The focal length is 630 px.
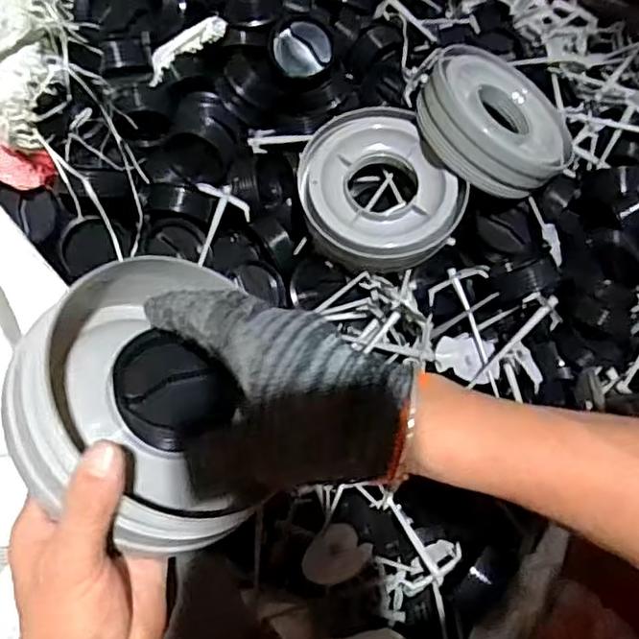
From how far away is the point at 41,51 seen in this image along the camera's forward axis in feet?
1.811

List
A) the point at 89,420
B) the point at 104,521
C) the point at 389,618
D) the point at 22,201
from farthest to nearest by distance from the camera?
the point at 22,201 > the point at 389,618 > the point at 89,420 > the point at 104,521

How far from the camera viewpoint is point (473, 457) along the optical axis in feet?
0.945

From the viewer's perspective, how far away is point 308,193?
0.610m

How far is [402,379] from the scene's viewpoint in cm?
30.3

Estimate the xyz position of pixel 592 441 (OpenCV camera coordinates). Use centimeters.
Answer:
(12.4, 5.6, 28.6)

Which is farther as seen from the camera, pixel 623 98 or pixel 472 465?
pixel 623 98

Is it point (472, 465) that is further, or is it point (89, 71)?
point (89, 71)

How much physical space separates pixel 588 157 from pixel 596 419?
0.514m

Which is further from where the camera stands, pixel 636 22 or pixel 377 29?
pixel 636 22

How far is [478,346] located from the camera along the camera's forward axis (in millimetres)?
611

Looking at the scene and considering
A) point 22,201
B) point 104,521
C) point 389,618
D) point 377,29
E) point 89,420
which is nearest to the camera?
point 104,521

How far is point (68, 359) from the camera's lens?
340 millimetres

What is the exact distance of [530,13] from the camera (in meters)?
0.829

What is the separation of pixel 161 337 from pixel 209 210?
1.038 ft

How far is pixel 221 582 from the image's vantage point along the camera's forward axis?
43.8 cm

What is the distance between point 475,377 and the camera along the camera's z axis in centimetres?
60.2

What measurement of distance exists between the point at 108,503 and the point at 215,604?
0.188 m

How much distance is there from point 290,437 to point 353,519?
0.321m

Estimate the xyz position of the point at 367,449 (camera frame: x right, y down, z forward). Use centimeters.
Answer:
(2.3, 6.1, 29.4)

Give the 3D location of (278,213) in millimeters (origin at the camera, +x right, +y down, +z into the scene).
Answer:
(-45, -117, 695)

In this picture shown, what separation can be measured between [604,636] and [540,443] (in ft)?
0.724

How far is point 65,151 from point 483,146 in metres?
0.388
